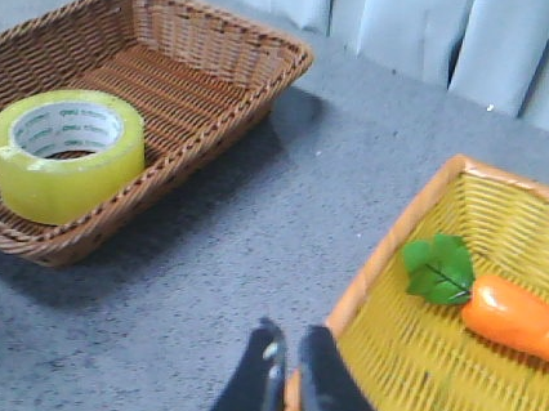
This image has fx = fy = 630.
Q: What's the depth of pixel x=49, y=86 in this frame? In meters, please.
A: 0.599 meters.
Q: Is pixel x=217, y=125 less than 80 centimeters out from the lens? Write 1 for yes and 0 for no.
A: 1
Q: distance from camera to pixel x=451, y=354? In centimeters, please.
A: 41.1 centimeters.
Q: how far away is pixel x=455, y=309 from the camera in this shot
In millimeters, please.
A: 441 millimeters.
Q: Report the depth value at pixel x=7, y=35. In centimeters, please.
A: 56.1 centimeters.
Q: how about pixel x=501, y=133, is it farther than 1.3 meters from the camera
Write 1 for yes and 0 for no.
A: 0
